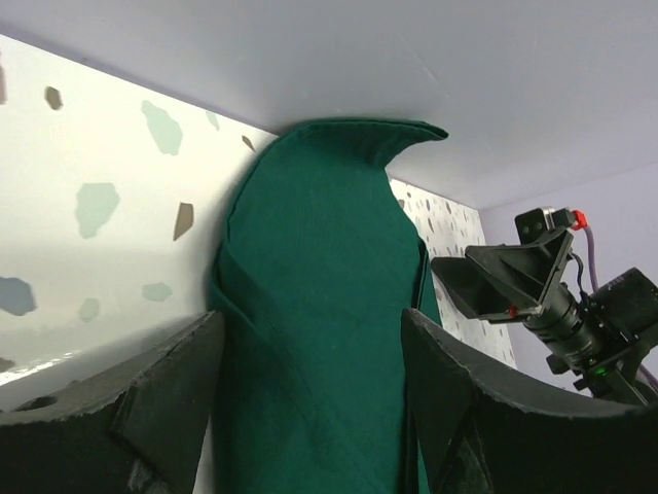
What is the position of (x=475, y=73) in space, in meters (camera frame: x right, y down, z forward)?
(0.079, -0.100, 0.224)

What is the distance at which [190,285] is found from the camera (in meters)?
0.154

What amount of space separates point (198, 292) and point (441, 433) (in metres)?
0.102

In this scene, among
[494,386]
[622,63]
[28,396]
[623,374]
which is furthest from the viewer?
[623,374]

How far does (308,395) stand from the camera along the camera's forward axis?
0.191m

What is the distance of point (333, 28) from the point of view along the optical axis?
0.158 metres

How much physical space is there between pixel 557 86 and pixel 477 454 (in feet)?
0.888

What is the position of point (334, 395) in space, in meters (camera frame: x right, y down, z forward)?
(-0.001, 0.078, 0.214)

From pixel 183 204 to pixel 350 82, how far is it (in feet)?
0.338

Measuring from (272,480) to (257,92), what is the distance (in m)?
0.168

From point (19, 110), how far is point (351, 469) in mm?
203

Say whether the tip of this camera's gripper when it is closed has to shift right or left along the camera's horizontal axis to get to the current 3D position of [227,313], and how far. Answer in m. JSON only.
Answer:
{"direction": "left", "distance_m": 0.035}

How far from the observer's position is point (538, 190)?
0.678m

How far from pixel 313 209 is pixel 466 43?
0.117m

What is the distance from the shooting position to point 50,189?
119 mm

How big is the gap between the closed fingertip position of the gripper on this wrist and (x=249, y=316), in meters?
0.033

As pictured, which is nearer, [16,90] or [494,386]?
[494,386]

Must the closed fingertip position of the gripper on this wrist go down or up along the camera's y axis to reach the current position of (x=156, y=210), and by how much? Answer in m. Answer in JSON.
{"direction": "up", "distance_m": 0.039}

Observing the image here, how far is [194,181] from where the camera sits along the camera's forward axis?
168mm

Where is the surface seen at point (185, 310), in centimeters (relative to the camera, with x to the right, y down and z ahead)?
(-5.6, 2.2, 14.9)

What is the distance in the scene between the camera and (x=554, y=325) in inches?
15.84

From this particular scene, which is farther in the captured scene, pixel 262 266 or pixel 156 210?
pixel 262 266

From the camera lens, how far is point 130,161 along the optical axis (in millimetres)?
144

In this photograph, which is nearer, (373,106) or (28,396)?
(28,396)

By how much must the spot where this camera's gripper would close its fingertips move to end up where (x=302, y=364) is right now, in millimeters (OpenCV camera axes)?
(-8, 31, 46)

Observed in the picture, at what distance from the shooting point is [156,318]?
138mm

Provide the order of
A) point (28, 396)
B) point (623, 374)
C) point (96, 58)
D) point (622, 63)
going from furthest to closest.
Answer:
point (623, 374) → point (622, 63) → point (96, 58) → point (28, 396)
